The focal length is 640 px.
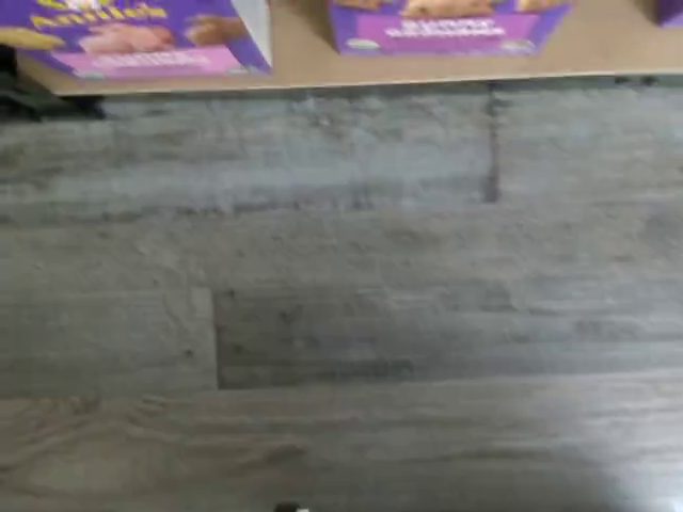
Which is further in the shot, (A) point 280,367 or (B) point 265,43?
(A) point 280,367

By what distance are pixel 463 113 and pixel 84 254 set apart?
0.337 meters

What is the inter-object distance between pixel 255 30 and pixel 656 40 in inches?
11.00

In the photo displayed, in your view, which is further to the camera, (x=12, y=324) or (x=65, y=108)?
(x=12, y=324)

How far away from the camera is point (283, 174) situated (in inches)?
21.06

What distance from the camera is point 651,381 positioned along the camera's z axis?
52.5 centimetres

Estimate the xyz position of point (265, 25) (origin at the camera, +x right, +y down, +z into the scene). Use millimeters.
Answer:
(-55, -156, 416)

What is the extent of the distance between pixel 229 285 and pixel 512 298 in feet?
0.770

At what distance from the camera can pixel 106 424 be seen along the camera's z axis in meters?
0.547

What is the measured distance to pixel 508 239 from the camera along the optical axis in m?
0.528

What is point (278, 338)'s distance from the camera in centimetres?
53.8

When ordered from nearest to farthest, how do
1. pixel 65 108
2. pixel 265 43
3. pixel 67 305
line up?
pixel 265 43 < pixel 65 108 < pixel 67 305

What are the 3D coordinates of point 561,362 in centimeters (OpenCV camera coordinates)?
(17.2, 7.7, 52.7)

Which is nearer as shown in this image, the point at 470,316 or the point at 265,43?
the point at 265,43

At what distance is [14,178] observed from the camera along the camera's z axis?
544 mm

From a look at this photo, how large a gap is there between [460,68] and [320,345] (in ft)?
0.797

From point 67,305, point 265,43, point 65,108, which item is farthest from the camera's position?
point 67,305

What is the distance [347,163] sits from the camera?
532mm

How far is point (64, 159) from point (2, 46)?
0.382 feet

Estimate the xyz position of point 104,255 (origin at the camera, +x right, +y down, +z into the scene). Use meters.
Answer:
(-0.207, -0.010, 0.543)

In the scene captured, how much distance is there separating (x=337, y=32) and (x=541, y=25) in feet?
0.414

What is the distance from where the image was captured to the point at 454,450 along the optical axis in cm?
53.3

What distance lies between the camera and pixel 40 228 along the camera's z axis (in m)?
0.544
